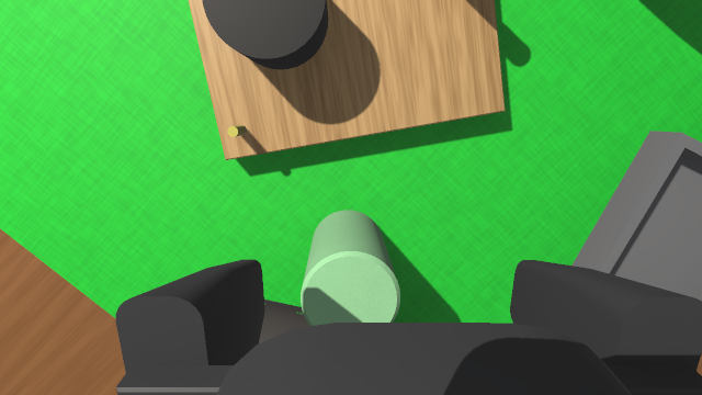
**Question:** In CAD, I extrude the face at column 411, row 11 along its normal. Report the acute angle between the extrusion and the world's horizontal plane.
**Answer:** Approximately 90 deg

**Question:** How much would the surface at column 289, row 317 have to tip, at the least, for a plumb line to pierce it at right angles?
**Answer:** Approximately 81 deg

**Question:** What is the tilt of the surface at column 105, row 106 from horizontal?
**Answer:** Approximately 0 deg

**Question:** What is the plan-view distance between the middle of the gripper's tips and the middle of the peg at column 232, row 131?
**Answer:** Approximately 6.7 cm

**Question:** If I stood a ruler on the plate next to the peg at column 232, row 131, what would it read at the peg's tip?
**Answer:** Approximately 1.5 cm

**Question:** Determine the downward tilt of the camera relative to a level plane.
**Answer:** Approximately 79 deg

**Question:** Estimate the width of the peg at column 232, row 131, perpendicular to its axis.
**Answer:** Approximately 0.4 cm

